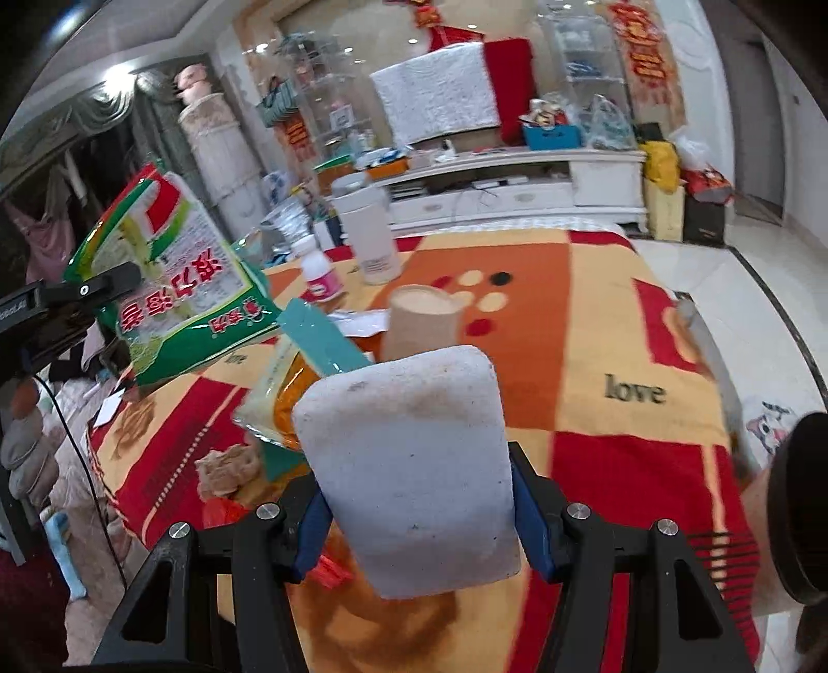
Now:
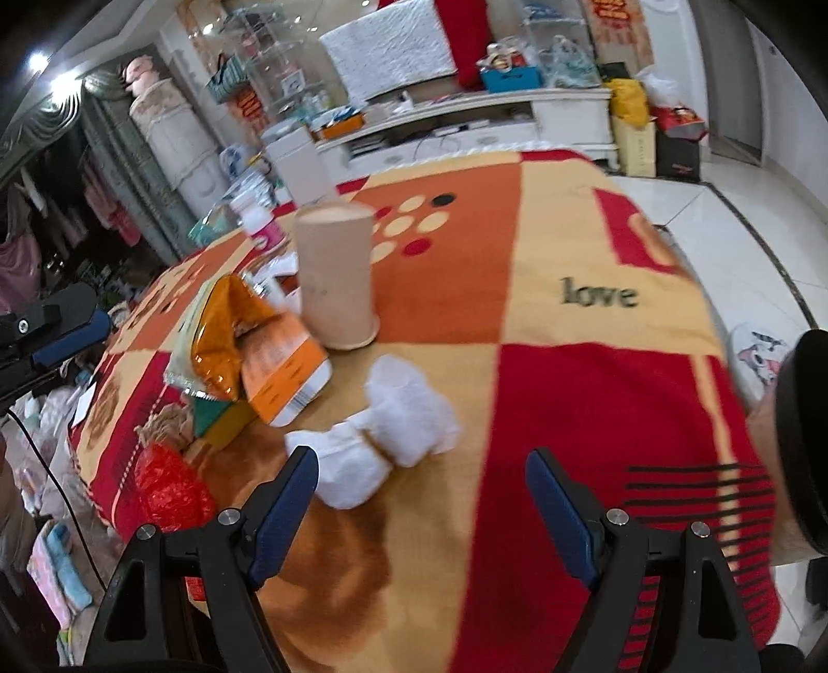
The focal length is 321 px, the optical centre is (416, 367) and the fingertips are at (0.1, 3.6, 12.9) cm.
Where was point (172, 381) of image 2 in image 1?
[244, 425]
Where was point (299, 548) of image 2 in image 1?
[375, 590]
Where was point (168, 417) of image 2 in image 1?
[232, 456]
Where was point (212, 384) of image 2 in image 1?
[295, 438]
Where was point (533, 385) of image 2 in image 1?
[580, 470]
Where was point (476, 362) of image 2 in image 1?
[533, 444]
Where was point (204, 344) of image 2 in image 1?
[288, 399]
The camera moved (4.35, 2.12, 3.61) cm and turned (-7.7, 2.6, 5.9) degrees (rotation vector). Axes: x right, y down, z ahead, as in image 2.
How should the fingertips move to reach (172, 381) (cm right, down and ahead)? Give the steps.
Match in image 1: (244, 425)
Lens distortion: too large to triangulate
Depth ≈ 21.3 cm
Right of the camera ≈ -20.7 cm
Down from the camera ≈ 1.2 cm
Offset = (right, down, depth) − fingertips = (-20.7, 1.2, 21.3) − (0.1, 3.6, 12.9) = (-20.8, -2.4, 8.4) cm
Would the fingertips close on that exact spot? no
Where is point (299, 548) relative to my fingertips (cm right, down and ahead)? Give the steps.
Match in image 1: (375, 590)
Lens distortion: too large to triangulate
Depth ≈ 15.0 cm
Right of the camera ≈ -6.5 cm
Down from the camera ≈ 10.1 cm
Offset = (right, down, depth) − fingertips = (-6.5, 10.1, 15.0) − (0.1, 3.6, 12.9) = (-6.6, 6.5, 2.1) cm
Would the fingertips close on that exact spot? no
